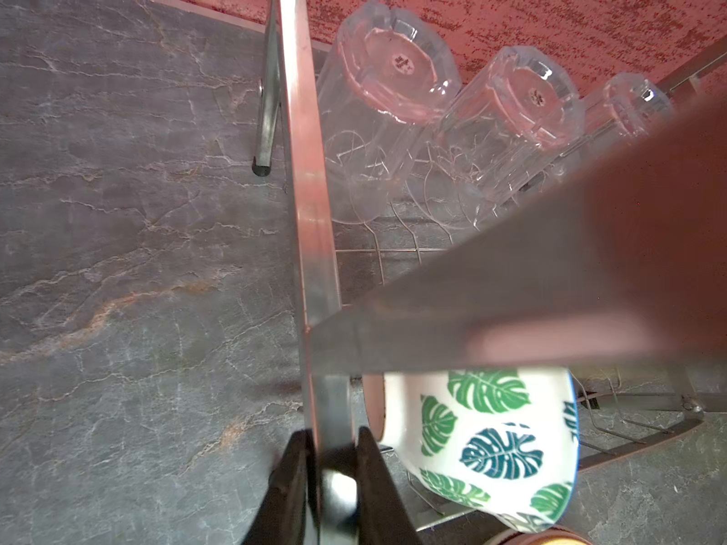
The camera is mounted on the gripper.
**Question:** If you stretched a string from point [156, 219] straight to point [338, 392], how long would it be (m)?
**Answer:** 0.208

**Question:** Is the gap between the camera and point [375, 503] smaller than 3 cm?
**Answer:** No

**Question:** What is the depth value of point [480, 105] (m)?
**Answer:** 0.191

